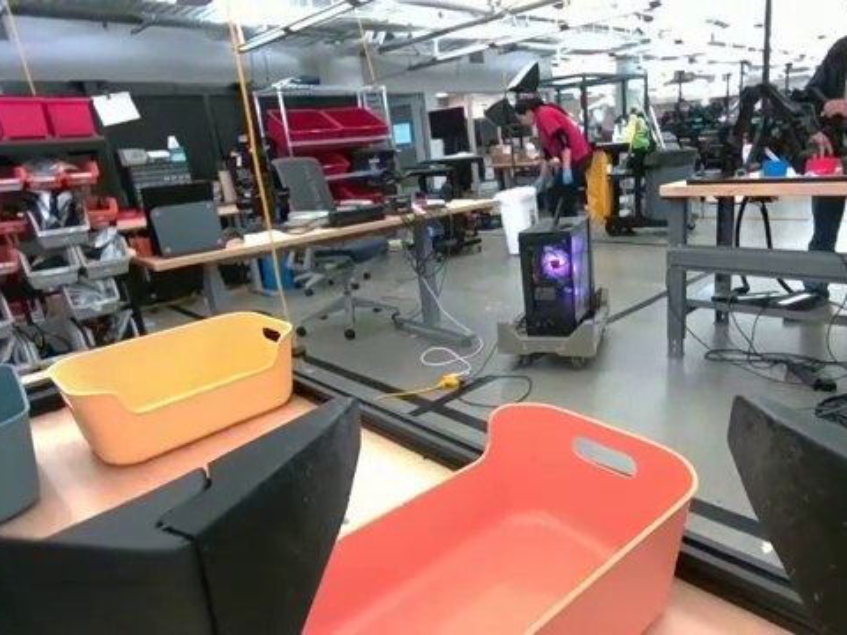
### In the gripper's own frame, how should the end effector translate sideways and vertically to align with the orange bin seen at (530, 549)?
1.5 cm to the right / 20.0 cm down

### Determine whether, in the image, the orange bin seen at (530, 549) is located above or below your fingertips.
Below

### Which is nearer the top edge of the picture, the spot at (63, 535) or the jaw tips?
The jaw tips

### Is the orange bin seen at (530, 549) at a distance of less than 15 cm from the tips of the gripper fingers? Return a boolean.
False

